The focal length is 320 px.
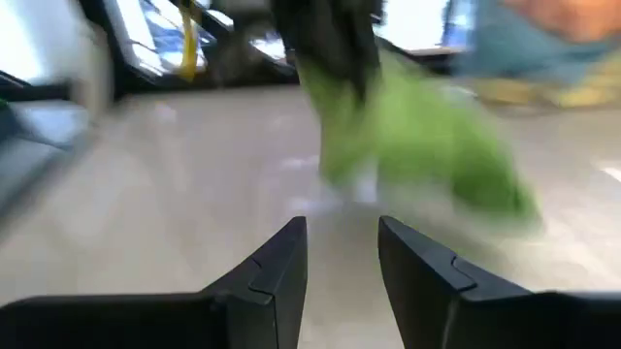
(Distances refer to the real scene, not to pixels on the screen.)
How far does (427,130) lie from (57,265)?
0.266m

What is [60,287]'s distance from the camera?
20.7 cm

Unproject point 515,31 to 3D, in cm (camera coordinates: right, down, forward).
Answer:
(22.4, -16.3, 35.1)

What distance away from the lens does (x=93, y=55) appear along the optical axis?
1.336 ft

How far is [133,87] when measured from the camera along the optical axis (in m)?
0.464

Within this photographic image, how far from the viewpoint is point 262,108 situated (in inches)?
16.82

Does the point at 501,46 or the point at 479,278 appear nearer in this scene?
the point at 479,278

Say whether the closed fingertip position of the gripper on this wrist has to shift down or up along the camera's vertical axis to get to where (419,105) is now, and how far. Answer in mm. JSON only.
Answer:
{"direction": "up", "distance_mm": 59}

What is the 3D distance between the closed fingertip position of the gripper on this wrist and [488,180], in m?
0.119

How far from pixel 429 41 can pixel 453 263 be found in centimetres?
60.5

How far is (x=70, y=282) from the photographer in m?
0.210

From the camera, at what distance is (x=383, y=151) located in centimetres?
17.5

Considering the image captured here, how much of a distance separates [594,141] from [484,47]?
16.3 cm

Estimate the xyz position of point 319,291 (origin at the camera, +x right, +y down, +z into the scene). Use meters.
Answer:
(0.003, 0.072, 0.199)

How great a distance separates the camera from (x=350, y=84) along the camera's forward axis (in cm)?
18.3

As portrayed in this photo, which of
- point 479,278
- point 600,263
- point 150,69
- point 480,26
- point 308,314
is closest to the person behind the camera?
point 479,278

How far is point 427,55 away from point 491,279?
1.746 feet

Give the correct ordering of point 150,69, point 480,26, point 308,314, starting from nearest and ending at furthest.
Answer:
point 308,314 → point 480,26 → point 150,69

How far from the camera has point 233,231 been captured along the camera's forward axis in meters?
0.244

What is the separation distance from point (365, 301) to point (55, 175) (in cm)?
32.3

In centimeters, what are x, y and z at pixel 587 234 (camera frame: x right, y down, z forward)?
(20.0, 4.3, 23.1)

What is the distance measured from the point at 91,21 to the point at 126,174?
0.243 meters

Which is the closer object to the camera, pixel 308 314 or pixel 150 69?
pixel 308 314

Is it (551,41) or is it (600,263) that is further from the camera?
(551,41)

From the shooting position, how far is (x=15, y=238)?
0.800 ft

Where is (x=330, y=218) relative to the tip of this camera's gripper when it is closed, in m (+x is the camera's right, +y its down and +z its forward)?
(0.001, 0.015, 0.142)

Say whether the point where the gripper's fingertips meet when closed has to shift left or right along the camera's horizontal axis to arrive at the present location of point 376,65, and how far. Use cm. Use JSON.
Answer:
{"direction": "right", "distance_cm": 2.5}
